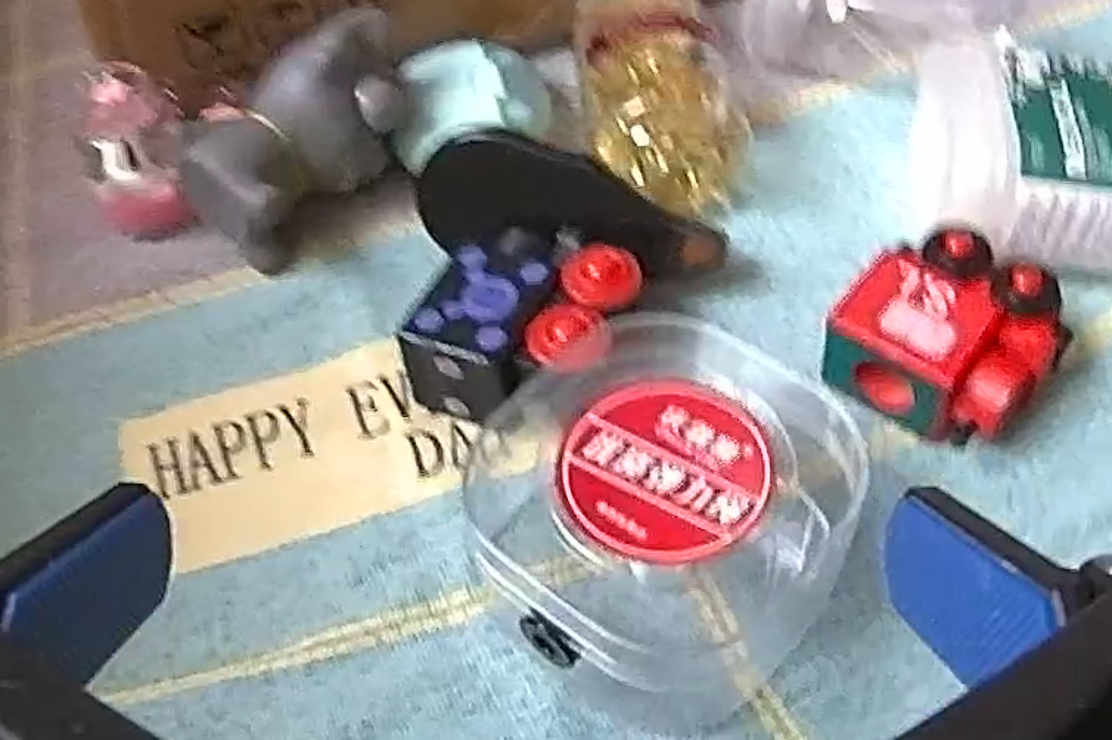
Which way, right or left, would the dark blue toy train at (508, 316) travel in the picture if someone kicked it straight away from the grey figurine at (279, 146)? right
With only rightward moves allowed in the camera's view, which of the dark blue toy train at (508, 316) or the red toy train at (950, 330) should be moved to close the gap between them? the dark blue toy train
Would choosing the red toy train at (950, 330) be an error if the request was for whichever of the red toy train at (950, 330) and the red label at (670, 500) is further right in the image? no
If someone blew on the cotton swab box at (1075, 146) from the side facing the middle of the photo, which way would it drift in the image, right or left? right
